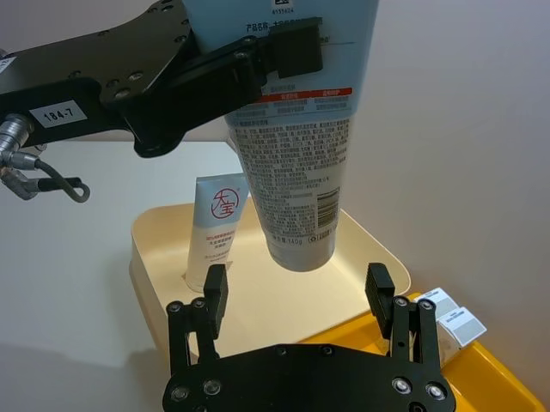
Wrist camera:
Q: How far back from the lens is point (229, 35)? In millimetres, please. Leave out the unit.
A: 126
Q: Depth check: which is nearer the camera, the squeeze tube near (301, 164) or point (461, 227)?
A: squeeze tube near (301, 164)
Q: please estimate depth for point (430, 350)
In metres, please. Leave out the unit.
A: 0.128
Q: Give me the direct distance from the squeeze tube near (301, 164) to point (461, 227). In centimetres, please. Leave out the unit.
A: 35.1
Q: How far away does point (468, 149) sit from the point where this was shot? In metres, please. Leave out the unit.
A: 0.411
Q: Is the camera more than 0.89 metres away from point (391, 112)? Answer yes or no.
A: no
